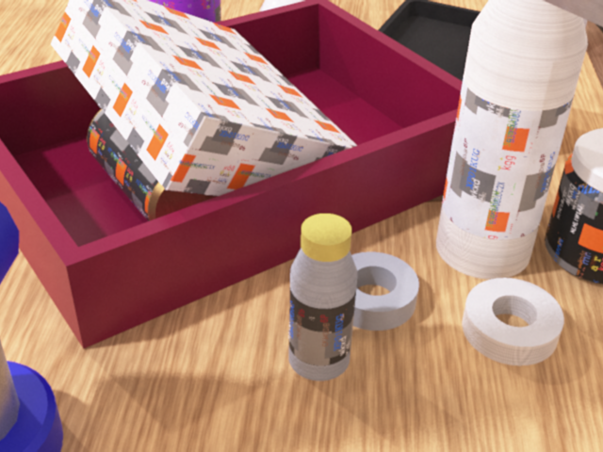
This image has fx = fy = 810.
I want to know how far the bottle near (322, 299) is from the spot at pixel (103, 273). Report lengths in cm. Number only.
14.6
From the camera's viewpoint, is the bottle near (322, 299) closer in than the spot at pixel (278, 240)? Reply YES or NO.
YES
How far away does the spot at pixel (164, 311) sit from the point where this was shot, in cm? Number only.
57.7
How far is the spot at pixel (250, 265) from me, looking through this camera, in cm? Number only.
60.3
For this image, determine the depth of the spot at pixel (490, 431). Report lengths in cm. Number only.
50.5
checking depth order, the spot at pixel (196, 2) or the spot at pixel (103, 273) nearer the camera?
spot at pixel (103, 273)
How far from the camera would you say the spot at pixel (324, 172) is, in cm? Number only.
59.5
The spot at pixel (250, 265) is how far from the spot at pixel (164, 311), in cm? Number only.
7.2
